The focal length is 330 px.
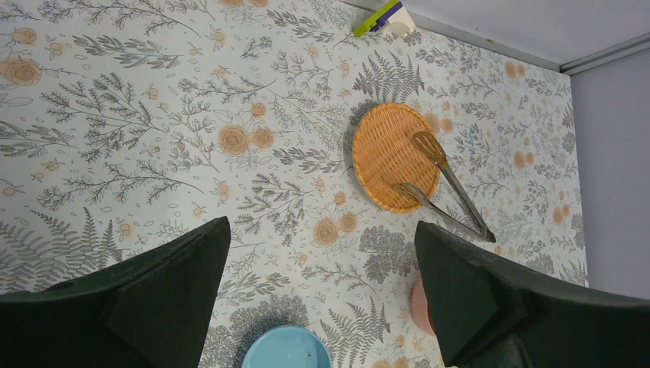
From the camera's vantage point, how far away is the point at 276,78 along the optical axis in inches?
18.38

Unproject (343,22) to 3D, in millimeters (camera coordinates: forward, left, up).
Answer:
(528, -26, 265)

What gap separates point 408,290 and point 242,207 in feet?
1.003

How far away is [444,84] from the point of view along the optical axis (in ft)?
2.050

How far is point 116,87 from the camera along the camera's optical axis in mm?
375

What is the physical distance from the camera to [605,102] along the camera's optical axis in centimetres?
80.2

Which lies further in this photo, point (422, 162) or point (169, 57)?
point (422, 162)

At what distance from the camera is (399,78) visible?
57.4 centimetres

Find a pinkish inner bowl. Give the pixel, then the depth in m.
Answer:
(418, 307), 0.541 m

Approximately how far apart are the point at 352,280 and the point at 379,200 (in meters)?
0.126

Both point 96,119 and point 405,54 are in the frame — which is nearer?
point 96,119

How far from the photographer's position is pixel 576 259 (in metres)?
0.788

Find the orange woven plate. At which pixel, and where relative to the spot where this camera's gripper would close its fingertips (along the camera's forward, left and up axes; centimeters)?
(387, 153), offset (38.7, -10.1, 7.3)

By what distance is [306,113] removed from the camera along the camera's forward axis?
1.589ft

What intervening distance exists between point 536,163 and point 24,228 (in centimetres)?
89.2

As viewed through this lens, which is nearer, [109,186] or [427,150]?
[109,186]

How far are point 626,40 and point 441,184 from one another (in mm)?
594

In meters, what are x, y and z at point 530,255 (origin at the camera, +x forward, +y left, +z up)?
(0.704, -0.440, -0.147)

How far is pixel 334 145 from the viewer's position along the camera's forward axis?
50.1cm
